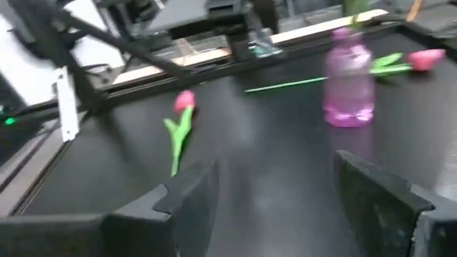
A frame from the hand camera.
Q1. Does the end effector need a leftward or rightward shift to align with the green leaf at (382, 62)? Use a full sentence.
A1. To center on the green leaf at (382, 62), the arm must translate right.

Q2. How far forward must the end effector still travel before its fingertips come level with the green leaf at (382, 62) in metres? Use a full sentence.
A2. The remaining forward travel before the fingers are even with the green leaf at (382, 62) is 0.368 metres.

